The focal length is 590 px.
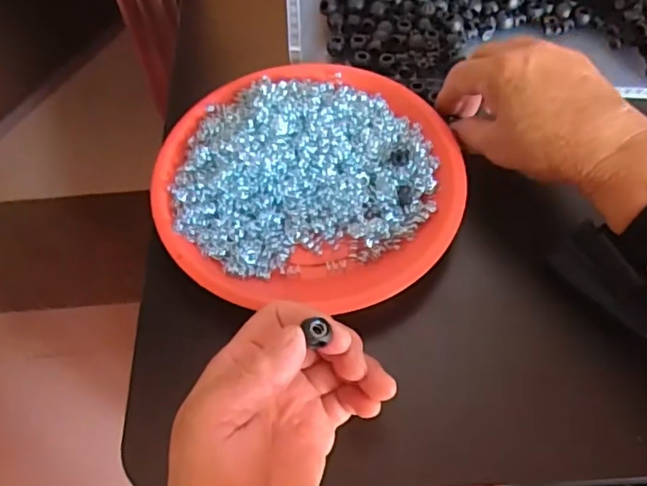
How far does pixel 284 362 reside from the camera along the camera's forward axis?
26.6 centimetres

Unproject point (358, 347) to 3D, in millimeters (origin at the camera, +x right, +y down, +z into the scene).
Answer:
(17, 51, 291)

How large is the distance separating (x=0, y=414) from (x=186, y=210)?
1.06 meters

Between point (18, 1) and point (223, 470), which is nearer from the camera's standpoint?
point (223, 470)

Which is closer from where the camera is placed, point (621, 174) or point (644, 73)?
point (621, 174)

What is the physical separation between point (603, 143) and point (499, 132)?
0.06 metres

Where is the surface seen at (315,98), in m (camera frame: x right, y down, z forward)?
(-0.006, -0.097, 0.402)

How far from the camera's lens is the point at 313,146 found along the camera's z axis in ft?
1.26

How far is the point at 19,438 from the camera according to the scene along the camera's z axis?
3.953ft

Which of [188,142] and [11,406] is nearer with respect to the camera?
[188,142]

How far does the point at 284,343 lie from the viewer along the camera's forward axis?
0.876 ft

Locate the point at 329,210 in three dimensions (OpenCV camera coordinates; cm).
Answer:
(0.4, -2.1, 37.8)

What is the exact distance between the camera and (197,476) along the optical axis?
0.25m

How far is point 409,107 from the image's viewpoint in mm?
410

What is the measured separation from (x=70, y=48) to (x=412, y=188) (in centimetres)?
153.0

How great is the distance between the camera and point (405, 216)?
37.4 centimetres

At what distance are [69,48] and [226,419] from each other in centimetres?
162.9

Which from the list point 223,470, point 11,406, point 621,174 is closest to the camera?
point 223,470

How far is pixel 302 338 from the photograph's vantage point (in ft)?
0.89

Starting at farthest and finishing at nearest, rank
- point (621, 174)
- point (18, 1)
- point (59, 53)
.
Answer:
point (59, 53)
point (18, 1)
point (621, 174)

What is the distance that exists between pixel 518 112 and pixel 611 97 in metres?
0.05

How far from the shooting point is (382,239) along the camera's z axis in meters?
0.37

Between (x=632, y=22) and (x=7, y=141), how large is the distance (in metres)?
1.37
